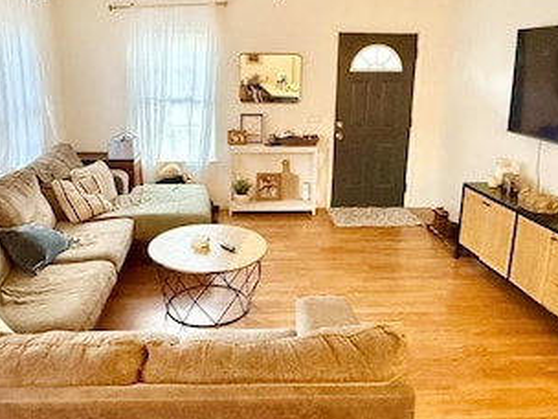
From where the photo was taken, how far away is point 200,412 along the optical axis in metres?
1.23

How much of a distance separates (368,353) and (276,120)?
158 inches

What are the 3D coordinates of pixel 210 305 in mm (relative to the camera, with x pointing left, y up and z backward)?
(485, -641, -3205)

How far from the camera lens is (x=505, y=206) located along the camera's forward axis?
3353 millimetres

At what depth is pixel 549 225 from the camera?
2.96m

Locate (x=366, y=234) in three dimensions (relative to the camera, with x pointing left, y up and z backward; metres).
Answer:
(-0.84, -0.22, -4.64)

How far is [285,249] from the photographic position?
4249mm

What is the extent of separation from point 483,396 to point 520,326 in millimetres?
840

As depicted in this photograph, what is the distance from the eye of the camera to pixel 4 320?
2163 millimetres

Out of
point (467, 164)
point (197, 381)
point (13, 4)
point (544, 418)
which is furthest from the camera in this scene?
point (467, 164)

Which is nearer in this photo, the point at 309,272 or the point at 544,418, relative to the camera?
the point at 544,418

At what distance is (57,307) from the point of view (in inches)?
91.3

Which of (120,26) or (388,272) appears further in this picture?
(120,26)

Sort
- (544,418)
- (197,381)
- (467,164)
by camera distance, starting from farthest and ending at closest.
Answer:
(467,164) → (544,418) → (197,381)

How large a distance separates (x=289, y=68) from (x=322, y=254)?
2.09 m

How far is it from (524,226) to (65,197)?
3329 millimetres

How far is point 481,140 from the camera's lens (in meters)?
4.29

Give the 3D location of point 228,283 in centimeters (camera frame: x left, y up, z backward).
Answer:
(39, -54, -350)

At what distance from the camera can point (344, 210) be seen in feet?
17.4

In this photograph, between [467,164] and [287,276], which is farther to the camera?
[467,164]

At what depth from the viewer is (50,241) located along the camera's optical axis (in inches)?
110

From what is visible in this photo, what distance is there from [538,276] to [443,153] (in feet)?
7.75

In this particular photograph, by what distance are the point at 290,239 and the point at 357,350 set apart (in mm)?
3158
